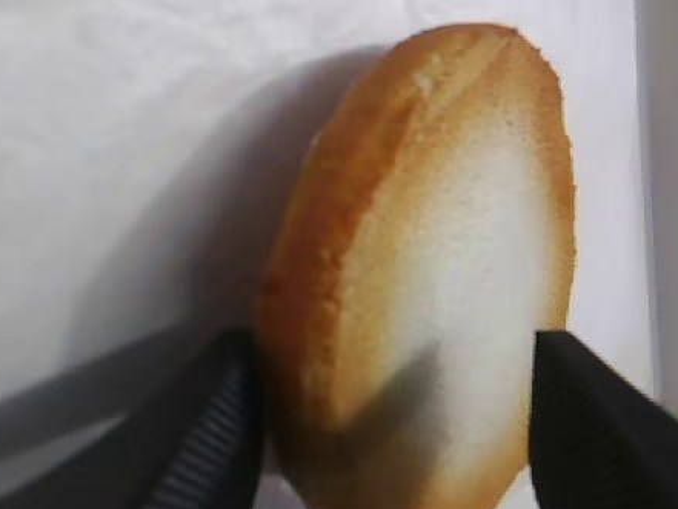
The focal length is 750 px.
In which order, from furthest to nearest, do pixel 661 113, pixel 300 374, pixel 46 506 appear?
pixel 661 113 > pixel 300 374 > pixel 46 506

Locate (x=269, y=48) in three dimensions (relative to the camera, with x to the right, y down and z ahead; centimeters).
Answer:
(-1.2, -3.7, 13.4)

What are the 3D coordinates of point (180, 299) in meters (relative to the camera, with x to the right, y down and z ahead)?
(-0.027, 0.008, 0.132)

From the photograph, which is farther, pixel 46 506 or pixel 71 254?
pixel 71 254

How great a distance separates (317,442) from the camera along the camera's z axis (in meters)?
0.114

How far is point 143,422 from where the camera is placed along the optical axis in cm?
9.0

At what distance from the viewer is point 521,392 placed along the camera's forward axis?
0.499ft

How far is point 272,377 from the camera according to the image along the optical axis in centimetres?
11.6

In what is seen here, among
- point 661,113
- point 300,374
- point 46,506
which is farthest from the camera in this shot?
point 661,113

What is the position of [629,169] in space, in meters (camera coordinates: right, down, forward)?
(0.084, -0.025, 0.213)

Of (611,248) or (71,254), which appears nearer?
(71,254)

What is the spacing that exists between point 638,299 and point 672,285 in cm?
1.4

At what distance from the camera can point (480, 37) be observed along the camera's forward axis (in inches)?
5.04

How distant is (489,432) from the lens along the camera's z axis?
0.472ft

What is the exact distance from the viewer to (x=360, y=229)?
0.111 metres

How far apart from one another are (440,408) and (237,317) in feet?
0.131

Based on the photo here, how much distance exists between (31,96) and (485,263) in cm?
7.9

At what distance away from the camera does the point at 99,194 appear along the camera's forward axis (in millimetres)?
120

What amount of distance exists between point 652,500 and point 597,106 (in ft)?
0.481

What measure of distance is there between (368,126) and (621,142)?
121 millimetres

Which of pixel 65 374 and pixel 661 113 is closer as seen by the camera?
pixel 65 374

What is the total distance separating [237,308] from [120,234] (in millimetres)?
26

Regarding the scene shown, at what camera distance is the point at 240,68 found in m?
0.131
